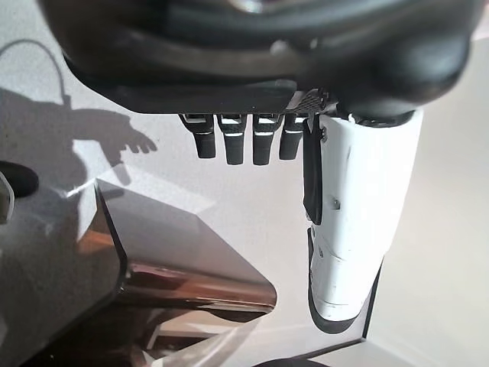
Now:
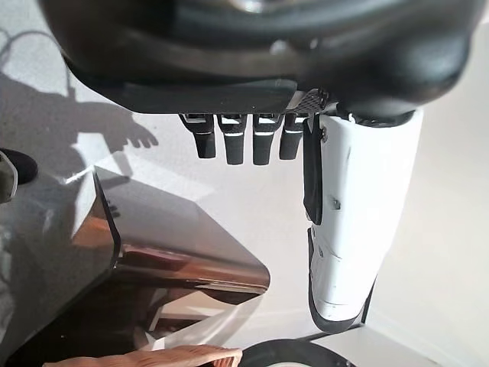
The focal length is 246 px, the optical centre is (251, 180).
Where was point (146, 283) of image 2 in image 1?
[150, 304]
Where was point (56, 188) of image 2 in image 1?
[56, 202]
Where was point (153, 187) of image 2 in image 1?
[154, 200]
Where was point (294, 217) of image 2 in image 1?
[295, 229]
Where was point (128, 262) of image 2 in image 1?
[135, 283]
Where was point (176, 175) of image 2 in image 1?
[178, 187]
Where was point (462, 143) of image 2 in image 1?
[461, 155]
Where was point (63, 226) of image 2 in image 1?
[62, 241]
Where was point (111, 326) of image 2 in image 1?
[111, 347]
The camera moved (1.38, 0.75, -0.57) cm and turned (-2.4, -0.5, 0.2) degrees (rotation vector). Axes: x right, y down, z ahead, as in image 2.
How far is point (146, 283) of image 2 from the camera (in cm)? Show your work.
Same point in image 1: (150, 304)
Lens distortion: small
Corrected for the turn = (150, 304) rotated by (2.4, 0.5, -0.2) degrees = (155, 291)
Shift in x = 155 - 146 = 9 px, too small to triangulate
Estimated depth ~ 29.5 cm
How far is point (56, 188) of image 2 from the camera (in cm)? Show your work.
Same point in image 1: (56, 202)
Lens distortion: small
Corrected for the turn = (56, 202) rotated by (2.4, 0.5, -0.2) degrees = (60, 192)
Shift in x = 60 - 56 = 4 px, too small to triangulate
Estimated depth ~ 51.9 cm
